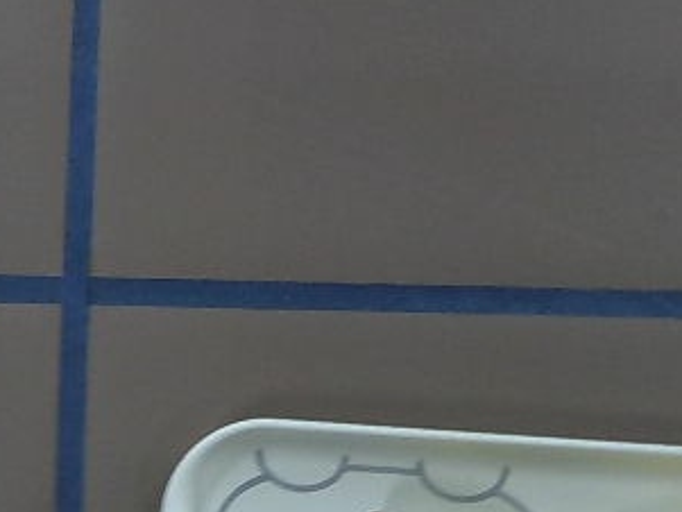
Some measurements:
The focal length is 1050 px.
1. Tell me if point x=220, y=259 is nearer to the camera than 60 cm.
yep
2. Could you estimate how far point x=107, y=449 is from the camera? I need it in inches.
About 14.4 in.
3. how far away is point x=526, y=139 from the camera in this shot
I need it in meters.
I'd say 0.375 m.
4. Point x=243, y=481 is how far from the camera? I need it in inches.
Point x=243, y=481 sits about 14.3 in away.
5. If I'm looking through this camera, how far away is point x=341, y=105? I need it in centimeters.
Somewhere near 37.6 cm.
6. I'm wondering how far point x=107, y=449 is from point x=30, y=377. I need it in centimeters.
Straight line: 3.7 cm.
